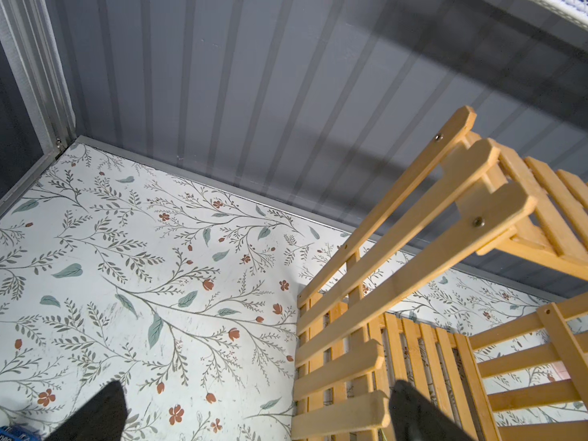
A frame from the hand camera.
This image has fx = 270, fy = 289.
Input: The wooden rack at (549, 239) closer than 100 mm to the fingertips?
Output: no
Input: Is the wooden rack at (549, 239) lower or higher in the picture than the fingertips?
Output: higher
